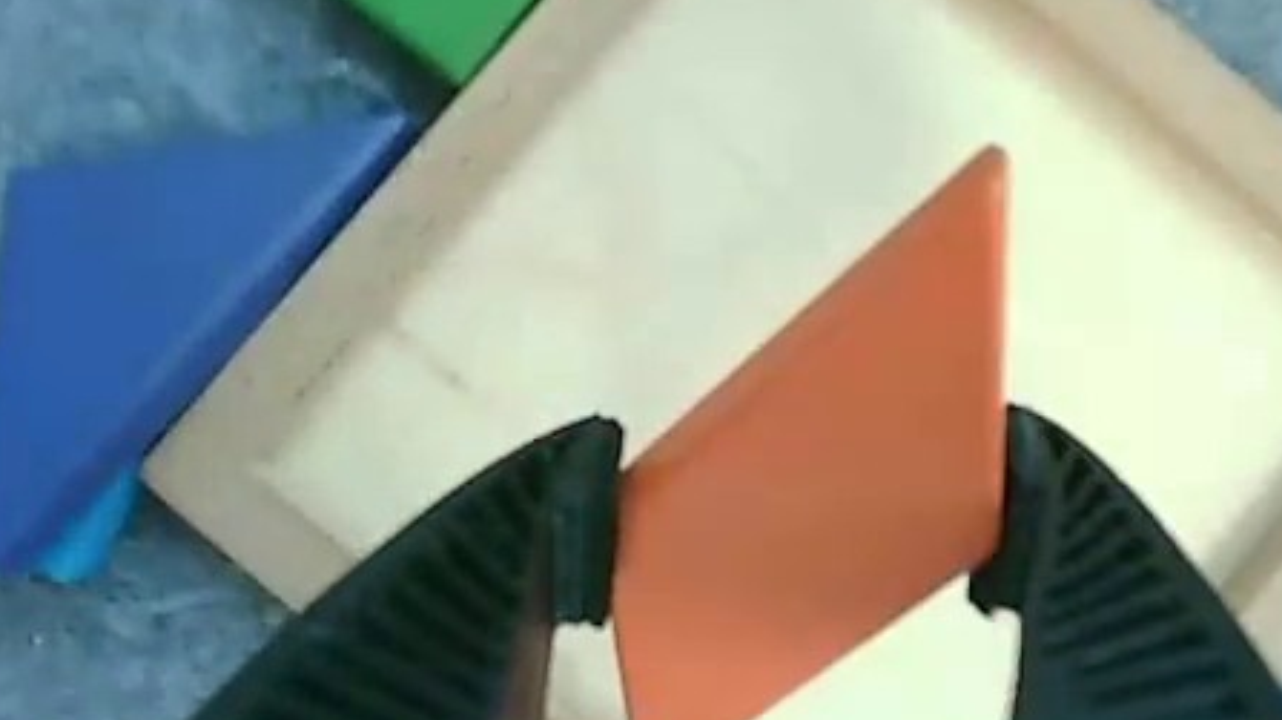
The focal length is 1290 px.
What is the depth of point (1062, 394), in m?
0.164
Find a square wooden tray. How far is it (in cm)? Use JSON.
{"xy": [827, 7], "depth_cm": 16.4}
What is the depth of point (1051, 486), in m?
0.111
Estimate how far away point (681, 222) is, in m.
0.162
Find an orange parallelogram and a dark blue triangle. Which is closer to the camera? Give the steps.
Orange parallelogram: at (821, 494), depth ~ 11.4 cm
Dark blue triangle: at (147, 259), depth ~ 14.6 cm
Compare the depths: 11.4 < 14.6
Closer to the camera: orange parallelogram
